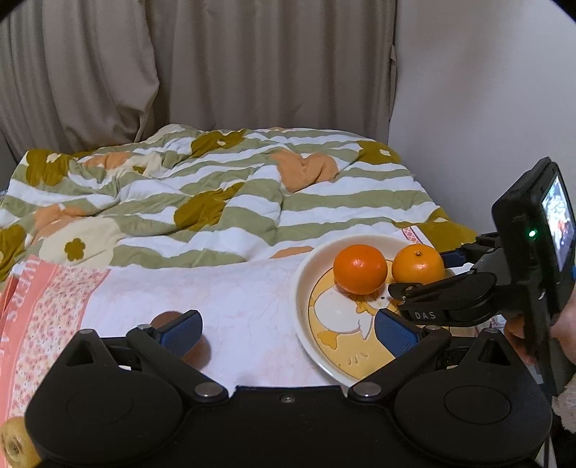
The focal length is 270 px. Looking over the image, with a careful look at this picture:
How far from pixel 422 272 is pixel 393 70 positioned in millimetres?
1176

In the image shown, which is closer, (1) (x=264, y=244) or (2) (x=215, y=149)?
(1) (x=264, y=244)

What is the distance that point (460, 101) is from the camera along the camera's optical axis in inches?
26.57

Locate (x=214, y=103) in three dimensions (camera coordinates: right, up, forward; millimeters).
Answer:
(-363, 724, 1139)

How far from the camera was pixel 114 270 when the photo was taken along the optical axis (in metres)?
0.34

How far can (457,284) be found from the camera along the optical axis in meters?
0.17

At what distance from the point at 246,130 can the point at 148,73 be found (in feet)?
1.72

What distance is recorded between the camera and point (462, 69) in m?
0.61

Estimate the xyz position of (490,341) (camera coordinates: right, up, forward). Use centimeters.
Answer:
(7.7, -3.4, 7.6)

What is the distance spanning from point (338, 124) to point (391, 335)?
55.69 inches

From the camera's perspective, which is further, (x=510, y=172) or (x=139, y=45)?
(x=139, y=45)

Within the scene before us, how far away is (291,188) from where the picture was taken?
772 millimetres

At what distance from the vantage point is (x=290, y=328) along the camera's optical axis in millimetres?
265

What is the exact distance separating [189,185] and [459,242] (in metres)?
0.75

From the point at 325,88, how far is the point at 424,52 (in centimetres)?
53.6

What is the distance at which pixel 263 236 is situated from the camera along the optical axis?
0.61m

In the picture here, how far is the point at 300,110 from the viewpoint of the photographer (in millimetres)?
1224

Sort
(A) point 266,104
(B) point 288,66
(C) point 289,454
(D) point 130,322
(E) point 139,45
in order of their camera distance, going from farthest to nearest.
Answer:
(A) point 266,104, (B) point 288,66, (E) point 139,45, (D) point 130,322, (C) point 289,454

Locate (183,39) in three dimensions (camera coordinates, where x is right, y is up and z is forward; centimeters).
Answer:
(-45.5, 91.7, 82.5)

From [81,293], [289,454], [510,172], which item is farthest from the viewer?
[510,172]

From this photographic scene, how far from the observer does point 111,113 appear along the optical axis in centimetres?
93.9

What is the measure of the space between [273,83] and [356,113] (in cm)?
46.6

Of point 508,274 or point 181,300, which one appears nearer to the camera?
point 508,274
